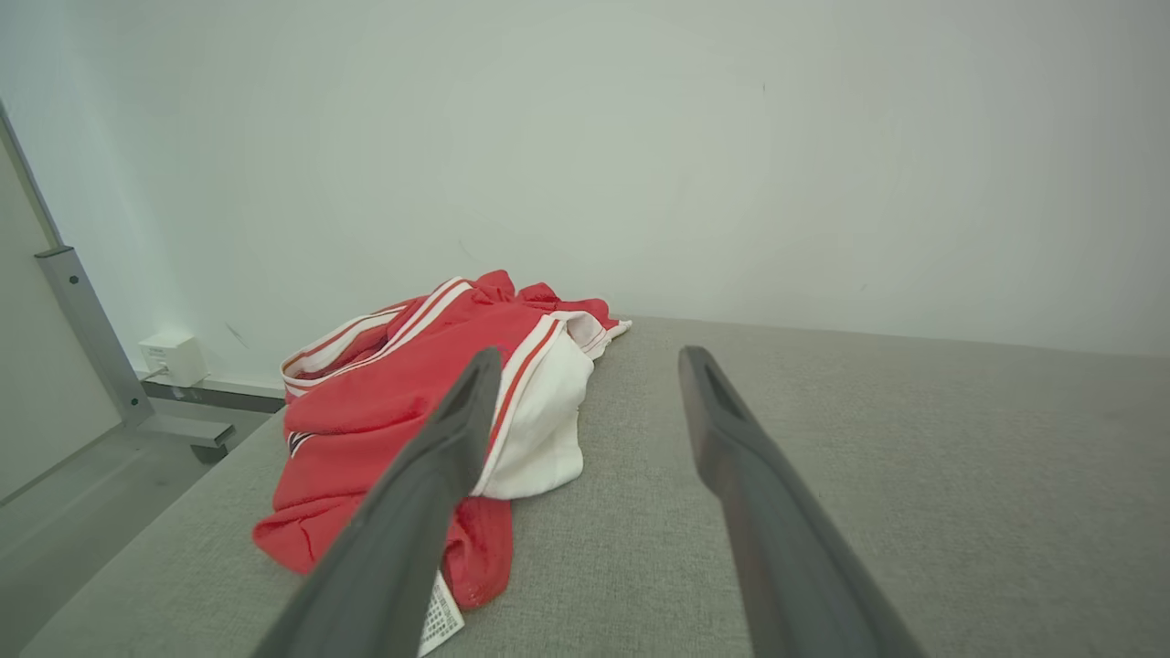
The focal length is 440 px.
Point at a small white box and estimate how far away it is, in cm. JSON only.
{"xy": [173, 359], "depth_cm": 78.1}
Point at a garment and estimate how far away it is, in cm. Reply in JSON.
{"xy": [394, 412], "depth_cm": 23.2}
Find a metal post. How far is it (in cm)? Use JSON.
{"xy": [90, 337], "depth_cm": 65.0}
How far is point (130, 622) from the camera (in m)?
0.206
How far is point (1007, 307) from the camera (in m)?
0.602
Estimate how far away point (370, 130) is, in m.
0.616
